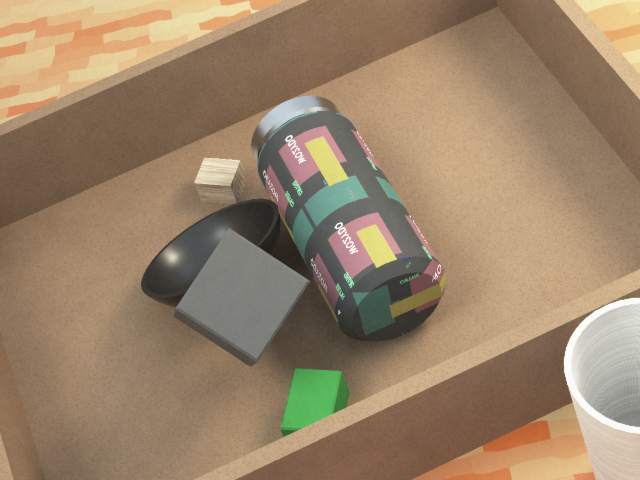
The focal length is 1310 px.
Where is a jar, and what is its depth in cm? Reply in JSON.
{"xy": [346, 220], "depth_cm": 71.3}
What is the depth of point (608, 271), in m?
0.736
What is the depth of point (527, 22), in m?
0.838
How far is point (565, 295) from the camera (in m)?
0.732
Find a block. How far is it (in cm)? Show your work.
Location: (220, 180)
Edges: (196, 178), (244, 182)
Size in the image = √((244 - 196)² + (182 - 178)²) = 48 px
Physical size ≈ 3.0 cm
Depth = focal length · physical size / size in the image = 1310 · 3.0 / 48 = 81.9 cm
